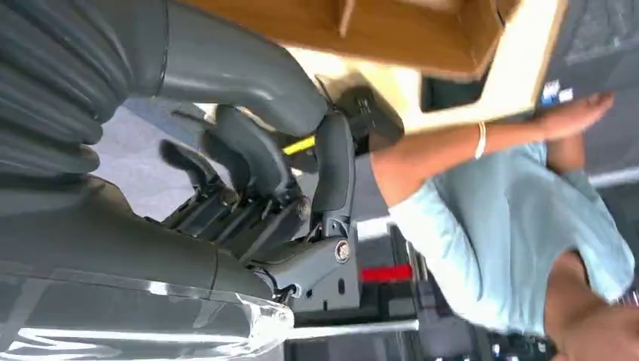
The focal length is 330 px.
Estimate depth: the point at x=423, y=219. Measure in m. I'd say 0.510 m.
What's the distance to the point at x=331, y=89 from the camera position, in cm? Looks like 41.9 cm.
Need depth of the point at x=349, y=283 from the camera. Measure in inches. Approximately 36.9 in.
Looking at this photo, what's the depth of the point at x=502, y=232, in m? The depth is 0.590 m.
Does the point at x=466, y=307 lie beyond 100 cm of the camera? no
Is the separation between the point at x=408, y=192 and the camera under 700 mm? yes
